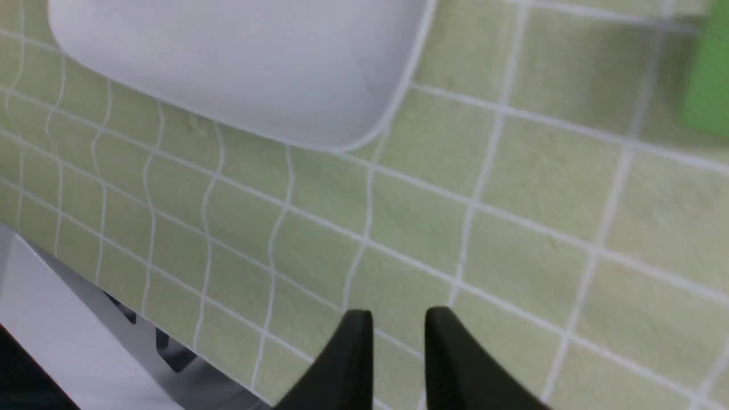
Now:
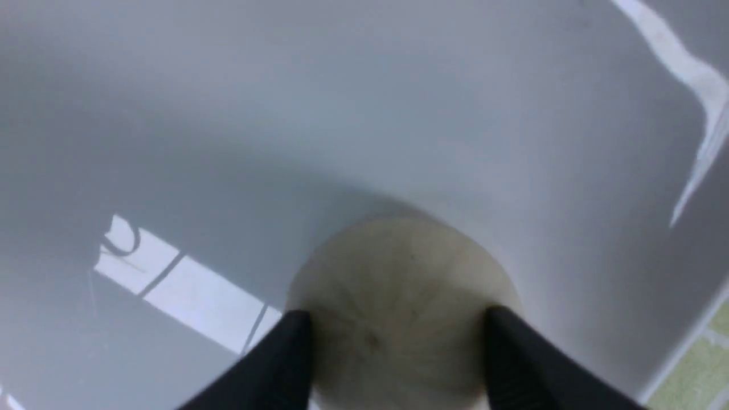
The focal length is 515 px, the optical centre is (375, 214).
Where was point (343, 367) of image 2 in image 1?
out of view
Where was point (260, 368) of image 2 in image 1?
on the gripper
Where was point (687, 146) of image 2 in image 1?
out of view
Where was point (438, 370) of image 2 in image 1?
out of view
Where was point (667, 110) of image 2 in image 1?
out of view
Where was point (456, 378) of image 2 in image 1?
out of view
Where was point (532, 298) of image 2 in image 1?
out of view
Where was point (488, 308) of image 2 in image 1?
on the gripper
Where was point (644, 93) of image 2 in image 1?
out of view
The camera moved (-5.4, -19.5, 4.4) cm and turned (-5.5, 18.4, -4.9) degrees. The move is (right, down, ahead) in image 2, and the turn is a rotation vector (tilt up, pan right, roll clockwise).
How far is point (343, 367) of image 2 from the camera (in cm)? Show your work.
Match in image 1: out of view, so can't triangulate
Depth ≈ 11.5 cm
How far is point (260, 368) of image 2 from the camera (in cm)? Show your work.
Match in image 1: it moves with the camera, so can't triangulate
Depth ≈ 8.9 cm
